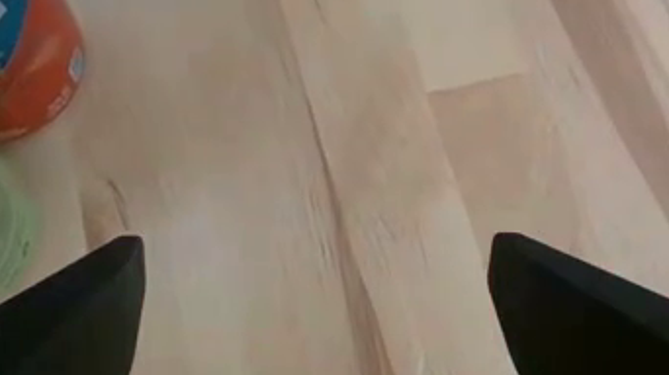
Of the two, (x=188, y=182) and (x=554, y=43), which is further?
(x=554, y=43)

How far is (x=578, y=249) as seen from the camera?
0.244 metres

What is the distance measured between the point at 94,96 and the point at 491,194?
0.152m

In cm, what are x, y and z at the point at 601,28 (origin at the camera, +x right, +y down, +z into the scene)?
(10.9, -6.6, 27.0)

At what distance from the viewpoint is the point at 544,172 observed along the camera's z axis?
249mm

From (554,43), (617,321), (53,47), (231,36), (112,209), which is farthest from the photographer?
(554,43)

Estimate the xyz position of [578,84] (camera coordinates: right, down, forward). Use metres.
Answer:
(0.096, -0.041, 0.261)

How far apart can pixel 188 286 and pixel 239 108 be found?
68 mm

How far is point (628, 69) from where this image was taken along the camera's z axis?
10.49 inches

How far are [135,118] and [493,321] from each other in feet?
0.483

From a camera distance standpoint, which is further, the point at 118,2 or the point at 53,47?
the point at 118,2

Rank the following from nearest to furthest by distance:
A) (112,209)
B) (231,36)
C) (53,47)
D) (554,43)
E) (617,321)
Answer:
(617,321) < (53,47) < (112,209) < (231,36) < (554,43)

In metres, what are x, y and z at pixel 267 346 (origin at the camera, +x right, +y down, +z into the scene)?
(-0.023, 0.054, 0.217)

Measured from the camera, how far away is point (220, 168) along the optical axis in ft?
0.750

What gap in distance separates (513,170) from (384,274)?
0.064 m

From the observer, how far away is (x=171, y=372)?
209mm

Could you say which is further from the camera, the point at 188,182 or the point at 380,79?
the point at 380,79

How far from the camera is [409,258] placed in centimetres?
23.2

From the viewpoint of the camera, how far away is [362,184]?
23.6 centimetres

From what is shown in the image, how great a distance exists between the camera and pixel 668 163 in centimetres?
25.9

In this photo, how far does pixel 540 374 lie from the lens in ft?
0.317

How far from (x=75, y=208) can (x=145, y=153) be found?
0.103ft

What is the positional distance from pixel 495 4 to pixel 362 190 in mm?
99
